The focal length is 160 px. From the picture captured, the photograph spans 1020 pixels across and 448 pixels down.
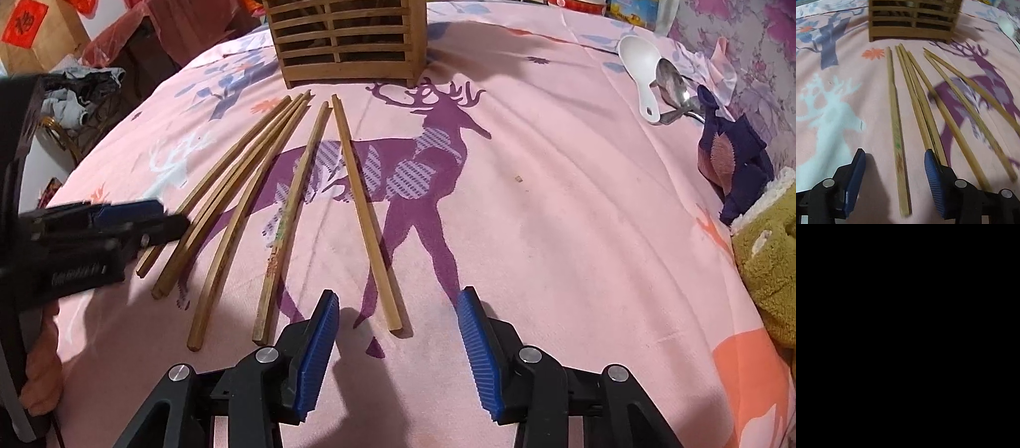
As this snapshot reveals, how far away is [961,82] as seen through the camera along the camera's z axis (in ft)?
0.636

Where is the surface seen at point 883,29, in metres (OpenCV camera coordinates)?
(-0.035, -0.125, 0.215)

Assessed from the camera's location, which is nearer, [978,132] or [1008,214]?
[1008,214]

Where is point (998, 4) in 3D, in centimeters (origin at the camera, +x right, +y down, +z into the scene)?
(44.5, -50.9, 54.6)

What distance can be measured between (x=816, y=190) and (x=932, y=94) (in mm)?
142

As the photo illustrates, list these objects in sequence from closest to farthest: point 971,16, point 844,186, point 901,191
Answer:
1. point 844,186
2. point 901,191
3. point 971,16

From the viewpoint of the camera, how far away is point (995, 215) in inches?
2.22

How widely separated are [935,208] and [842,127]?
0.339 feet

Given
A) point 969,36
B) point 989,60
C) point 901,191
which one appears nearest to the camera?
point 901,191

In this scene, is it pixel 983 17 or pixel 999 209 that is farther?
pixel 983 17

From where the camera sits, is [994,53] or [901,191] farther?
[994,53]

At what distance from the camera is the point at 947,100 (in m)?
0.172

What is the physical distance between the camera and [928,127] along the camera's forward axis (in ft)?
0.482

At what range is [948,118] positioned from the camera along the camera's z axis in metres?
0.154

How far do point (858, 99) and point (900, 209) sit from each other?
108 mm

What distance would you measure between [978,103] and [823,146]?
0.172 metres

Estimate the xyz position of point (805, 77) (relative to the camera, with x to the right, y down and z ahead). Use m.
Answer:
(-0.120, -0.042, 0.158)

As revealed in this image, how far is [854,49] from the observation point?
20.2 cm

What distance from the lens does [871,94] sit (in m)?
0.159

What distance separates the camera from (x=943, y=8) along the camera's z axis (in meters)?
0.206

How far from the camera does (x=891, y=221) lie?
0.312 feet

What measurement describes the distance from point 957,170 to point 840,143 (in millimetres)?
102

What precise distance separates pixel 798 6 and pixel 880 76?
0.540 m
